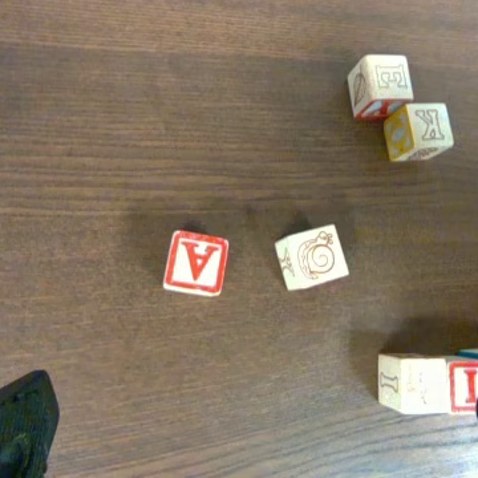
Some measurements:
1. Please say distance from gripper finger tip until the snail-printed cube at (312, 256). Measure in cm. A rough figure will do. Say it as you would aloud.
fifteen centimetres
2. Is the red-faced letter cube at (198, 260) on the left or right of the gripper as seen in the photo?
left
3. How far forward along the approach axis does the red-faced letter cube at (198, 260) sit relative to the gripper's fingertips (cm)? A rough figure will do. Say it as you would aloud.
thirteen centimetres
